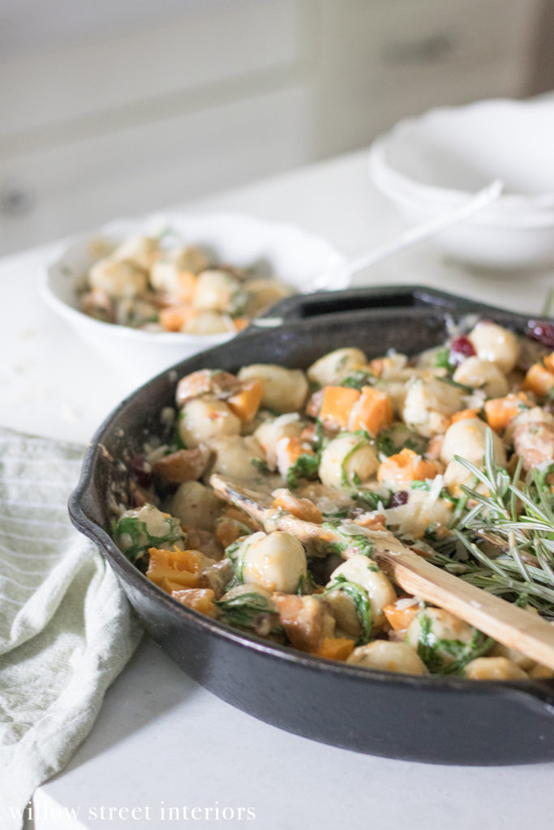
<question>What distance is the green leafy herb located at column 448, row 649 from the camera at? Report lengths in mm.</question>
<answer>524 millimetres.</answer>
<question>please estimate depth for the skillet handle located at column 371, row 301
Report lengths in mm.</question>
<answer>711 millimetres.</answer>
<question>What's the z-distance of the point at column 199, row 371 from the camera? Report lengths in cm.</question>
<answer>65.7 centimetres.</answer>
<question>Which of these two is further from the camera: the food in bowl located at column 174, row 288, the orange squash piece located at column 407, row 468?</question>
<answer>The food in bowl.</answer>
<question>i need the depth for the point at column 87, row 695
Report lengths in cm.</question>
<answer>55.2 centimetres.</answer>
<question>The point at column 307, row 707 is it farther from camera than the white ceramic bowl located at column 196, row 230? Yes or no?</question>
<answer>No.</answer>
